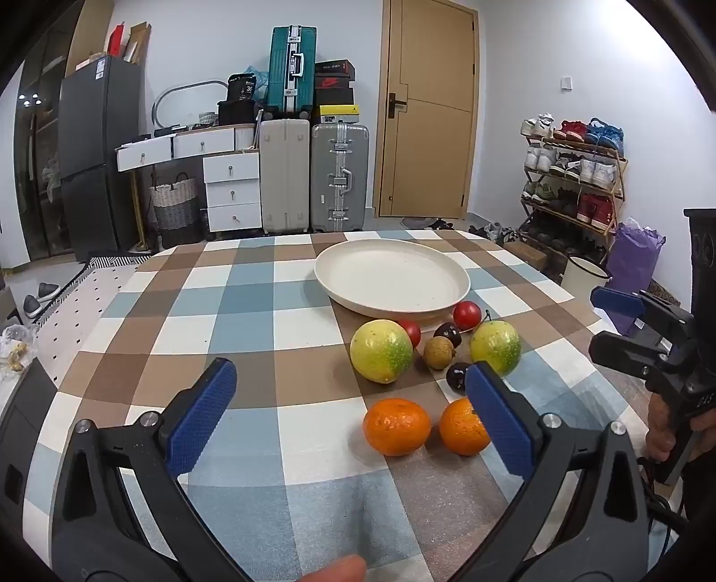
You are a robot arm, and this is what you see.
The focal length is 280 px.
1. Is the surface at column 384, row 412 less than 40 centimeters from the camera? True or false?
True
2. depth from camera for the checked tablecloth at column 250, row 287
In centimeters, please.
41.1 centimeters
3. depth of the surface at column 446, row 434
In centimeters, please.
18.1 centimeters
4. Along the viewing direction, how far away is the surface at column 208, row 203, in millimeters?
1815 millimeters
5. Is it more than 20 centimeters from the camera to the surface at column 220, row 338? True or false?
True
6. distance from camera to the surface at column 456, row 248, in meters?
0.593 meters
